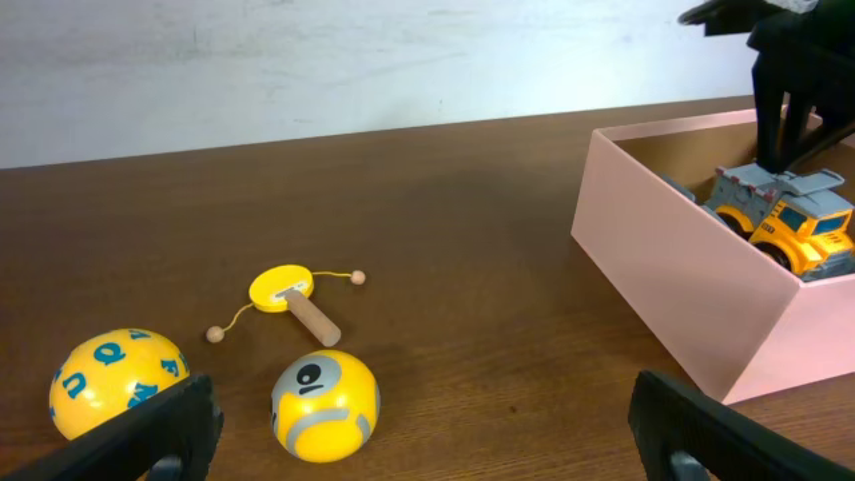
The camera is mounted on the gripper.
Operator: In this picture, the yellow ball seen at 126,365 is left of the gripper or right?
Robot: Left.
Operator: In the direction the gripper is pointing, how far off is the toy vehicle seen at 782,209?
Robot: 231 millimeters.
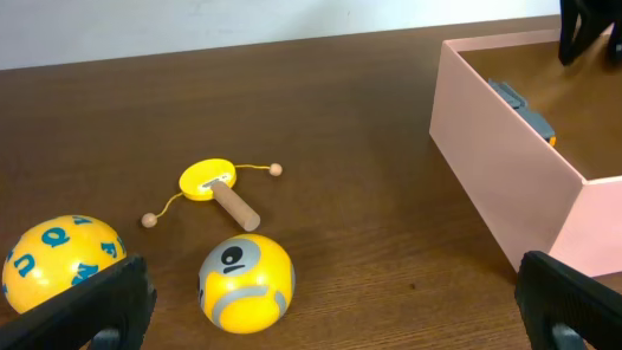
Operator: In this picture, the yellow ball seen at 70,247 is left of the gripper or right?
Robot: Left.
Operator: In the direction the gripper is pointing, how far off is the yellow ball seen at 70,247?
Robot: 101 millimeters.
